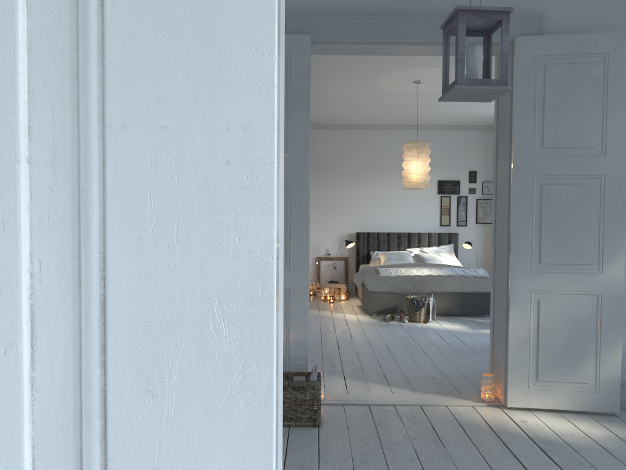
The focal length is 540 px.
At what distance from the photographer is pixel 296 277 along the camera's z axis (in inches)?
134

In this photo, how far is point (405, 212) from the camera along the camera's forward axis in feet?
29.7

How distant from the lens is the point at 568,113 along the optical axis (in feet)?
10.9

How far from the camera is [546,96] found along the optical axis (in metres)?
3.35

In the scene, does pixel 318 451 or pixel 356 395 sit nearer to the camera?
pixel 318 451

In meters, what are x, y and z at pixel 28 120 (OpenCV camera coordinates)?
(-0.21, -0.09, 0.39)

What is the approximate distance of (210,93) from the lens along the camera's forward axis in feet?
1.26

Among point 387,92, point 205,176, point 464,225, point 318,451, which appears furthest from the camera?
point 464,225

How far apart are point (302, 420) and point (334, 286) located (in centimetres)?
552

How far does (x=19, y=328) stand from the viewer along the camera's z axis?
1.28 feet

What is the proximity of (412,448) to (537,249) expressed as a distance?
1.47 metres

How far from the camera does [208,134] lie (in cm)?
39

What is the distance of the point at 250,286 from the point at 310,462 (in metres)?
2.51

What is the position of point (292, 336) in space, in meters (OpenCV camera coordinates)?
(-0.13, 0.58, 3.43)

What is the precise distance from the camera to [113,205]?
0.39 metres

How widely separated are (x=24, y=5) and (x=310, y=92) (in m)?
3.09

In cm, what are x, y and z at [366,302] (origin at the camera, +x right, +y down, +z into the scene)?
(73, 78, 735)

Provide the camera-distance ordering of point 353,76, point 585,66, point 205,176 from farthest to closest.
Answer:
point 353,76
point 585,66
point 205,176

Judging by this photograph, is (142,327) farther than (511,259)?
No

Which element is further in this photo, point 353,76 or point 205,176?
point 353,76

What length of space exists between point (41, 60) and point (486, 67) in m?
2.03

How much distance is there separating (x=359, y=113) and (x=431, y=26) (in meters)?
4.68

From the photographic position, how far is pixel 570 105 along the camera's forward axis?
3330mm
